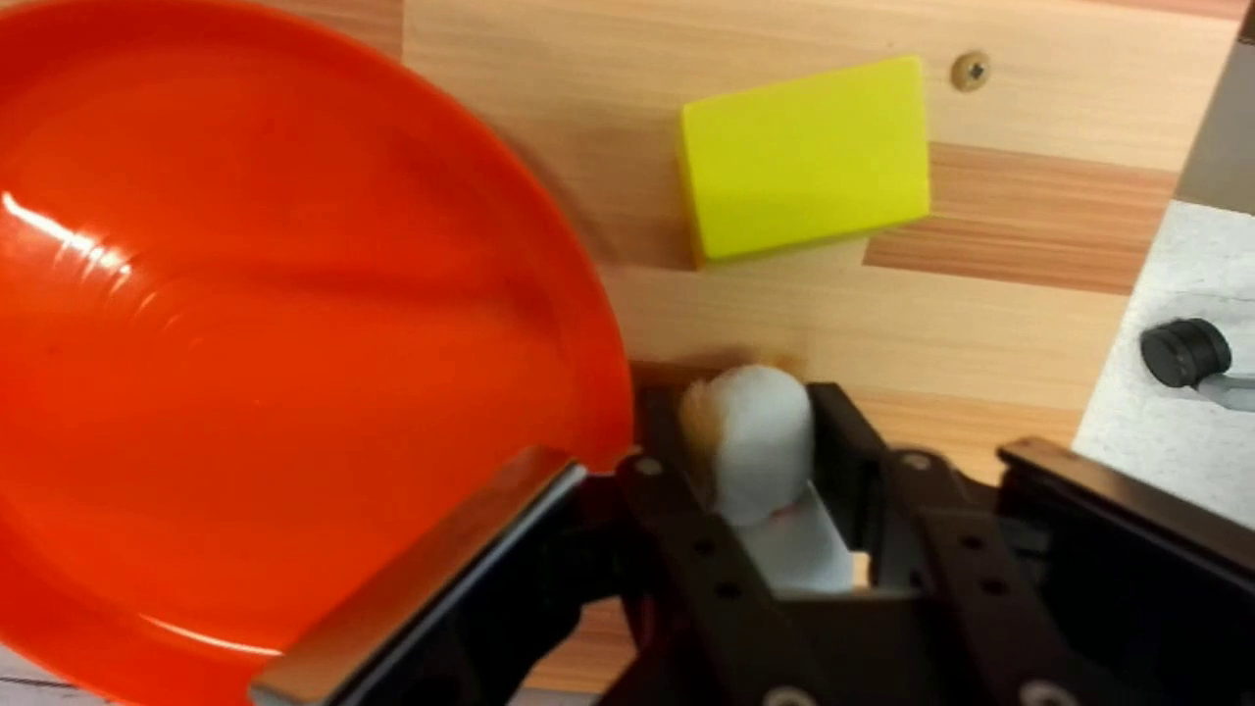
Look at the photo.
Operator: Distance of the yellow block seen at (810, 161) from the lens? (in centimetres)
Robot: 12.7 cm
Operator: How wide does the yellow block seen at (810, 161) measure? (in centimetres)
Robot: 3.0 cm
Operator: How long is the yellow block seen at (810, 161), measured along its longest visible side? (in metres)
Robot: 0.043 m
